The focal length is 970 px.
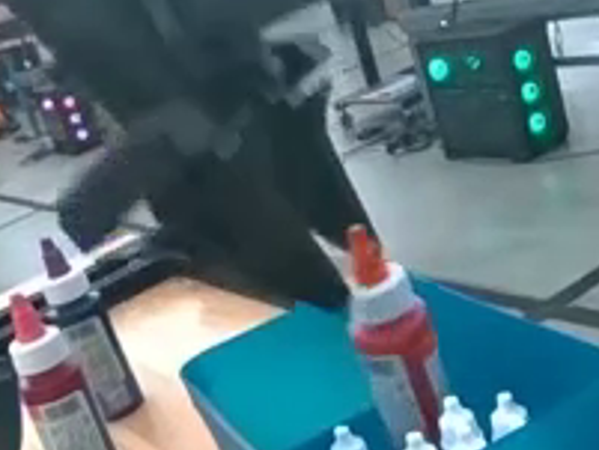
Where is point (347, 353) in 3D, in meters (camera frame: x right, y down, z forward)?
(0.024, 0.066, 0.493)

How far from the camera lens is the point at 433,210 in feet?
10.210

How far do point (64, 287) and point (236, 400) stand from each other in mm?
139

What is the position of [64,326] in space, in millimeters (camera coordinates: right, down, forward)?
(-137, 59, 554)

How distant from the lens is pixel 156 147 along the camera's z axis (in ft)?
1.021

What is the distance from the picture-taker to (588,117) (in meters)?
3.522

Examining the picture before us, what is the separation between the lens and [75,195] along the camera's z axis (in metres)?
0.319

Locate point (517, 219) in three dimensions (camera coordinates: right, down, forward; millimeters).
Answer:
(627, -14, 2830)

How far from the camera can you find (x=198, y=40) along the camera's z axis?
14.82 inches

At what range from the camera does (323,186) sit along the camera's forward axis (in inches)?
16.63

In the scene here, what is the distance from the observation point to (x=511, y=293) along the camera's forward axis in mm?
2371

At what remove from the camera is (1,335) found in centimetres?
76.6

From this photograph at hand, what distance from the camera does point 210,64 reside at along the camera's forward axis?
1.238ft

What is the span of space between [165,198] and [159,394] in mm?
294
